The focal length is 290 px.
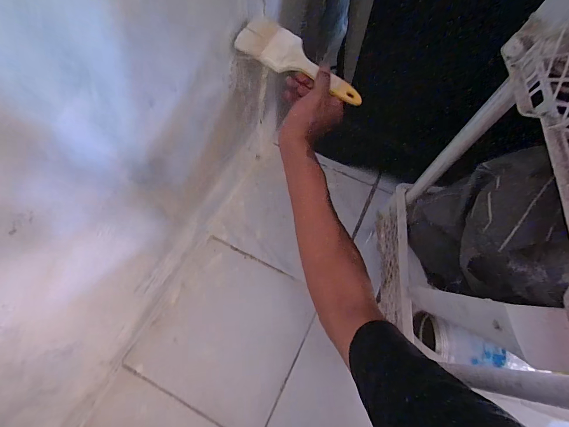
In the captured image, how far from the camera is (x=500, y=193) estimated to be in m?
0.291

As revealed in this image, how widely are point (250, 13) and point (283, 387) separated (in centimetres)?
63.9

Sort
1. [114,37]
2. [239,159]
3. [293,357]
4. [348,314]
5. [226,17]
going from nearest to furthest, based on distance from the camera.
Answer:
[114,37] → [348,314] → [226,17] → [293,357] → [239,159]

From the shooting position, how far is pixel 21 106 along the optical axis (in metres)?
0.232

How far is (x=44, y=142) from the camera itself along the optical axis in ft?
0.860

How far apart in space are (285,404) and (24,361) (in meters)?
0.396

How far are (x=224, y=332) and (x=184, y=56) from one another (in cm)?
48.7

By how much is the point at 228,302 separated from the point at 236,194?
24.2 cm

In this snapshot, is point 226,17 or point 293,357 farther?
point 293,357

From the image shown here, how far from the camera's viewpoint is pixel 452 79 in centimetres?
38.3

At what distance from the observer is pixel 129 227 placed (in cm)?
41.1

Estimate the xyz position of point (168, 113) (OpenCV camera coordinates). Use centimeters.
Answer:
(-15.5, -13.4, 39.1)

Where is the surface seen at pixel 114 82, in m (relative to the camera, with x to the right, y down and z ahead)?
(-0.173, -0.134, 0.298)

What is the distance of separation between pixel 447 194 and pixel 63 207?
1.490 feet

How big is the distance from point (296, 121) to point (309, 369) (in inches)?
17.46

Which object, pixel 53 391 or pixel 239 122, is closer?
pixel 53 391

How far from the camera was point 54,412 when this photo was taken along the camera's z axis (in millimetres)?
447

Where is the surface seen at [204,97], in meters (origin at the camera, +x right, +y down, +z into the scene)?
(-0.124, -0.179, 0.451)

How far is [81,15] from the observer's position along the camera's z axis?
0.245 m

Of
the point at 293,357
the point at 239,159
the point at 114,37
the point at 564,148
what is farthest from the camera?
the point at 239,159

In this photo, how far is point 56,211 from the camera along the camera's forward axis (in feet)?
0.991

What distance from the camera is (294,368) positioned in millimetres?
550

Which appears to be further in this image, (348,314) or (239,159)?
(239,159)
